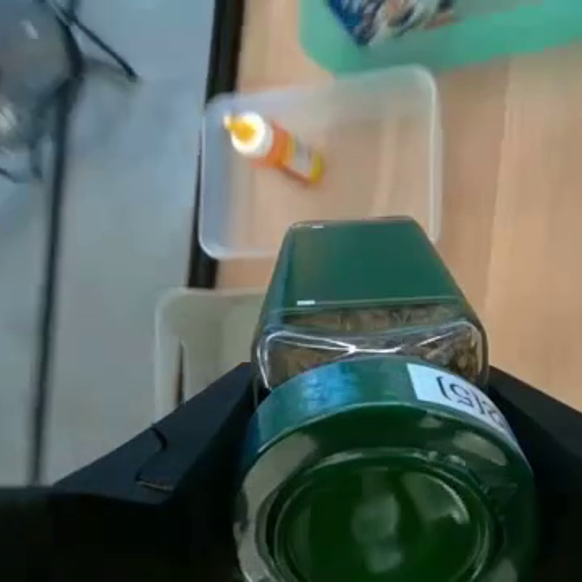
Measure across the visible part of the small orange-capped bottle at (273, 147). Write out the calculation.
Real span ≈ 3.0 cm
Edge pixels: (265, 164), (283, 127)
Span in the image = √((283 − 265)² + (164 − 127)²) = 41 px
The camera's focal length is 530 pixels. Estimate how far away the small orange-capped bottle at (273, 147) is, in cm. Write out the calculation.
Depth = focal length × real span ÷ span in the image = 530 × 3.0 ÷ 41 = 38.8 cm
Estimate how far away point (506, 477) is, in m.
0.069
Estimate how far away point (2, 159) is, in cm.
177.5
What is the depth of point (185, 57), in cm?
157.2
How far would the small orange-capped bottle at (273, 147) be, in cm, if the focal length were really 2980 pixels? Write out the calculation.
Depth = focal length × real span ÷ span in the image = 2980 × 3.0 ÷ 41 = 218.0 cm
